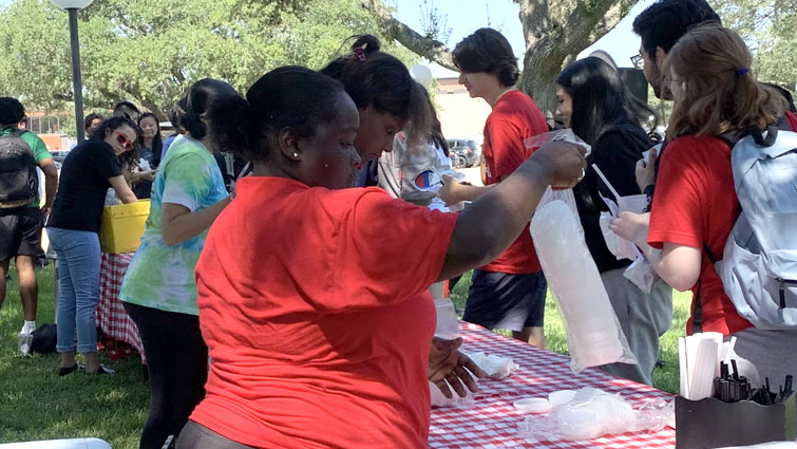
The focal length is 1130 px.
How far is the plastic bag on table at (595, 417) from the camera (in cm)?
273.0
